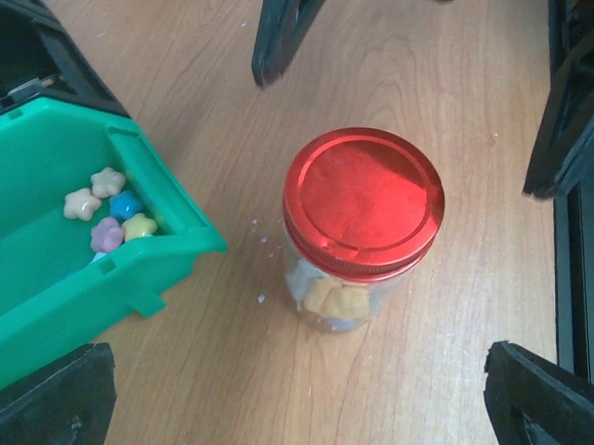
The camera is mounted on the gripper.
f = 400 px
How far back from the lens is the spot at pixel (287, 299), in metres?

Looks like 0.253 m.

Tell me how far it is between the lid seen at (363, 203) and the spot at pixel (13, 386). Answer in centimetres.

Approximately 11.4 cm.

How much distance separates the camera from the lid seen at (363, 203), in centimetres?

Around 14.8 cm.

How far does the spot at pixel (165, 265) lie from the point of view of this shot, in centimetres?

Depth: 20.9 cm.

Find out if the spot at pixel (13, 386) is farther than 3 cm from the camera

yes

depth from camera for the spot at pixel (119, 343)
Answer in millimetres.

About 238 mm.

